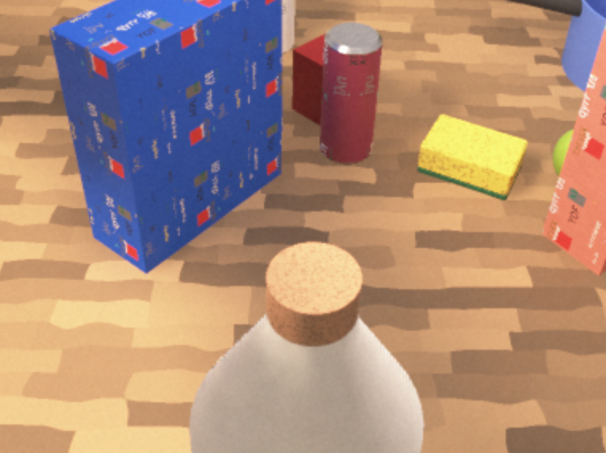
Out of the spot at [18, 26] and the spot at [275, 174], closest to the camera is the spot at [275, 174].
Relative to the camera, the bottle seen at [306, 422] sits at a depth of 0.259 m.
From the viewpoint of this photo, the spot at [151, 27] is 0.553 m away.
Measured from the camera, the spot at [220, 213] sits behind the spot at [182, 394] by 0.125 m.
The spot at [220, 213] and the bottle seen at [306, 422] are 0.460 m apart.
The distance from the camera to the spot at [148, 282] comes out to 0.658 m.
Measured from the camera, the spot at [345, 38] is 0.688 m away.
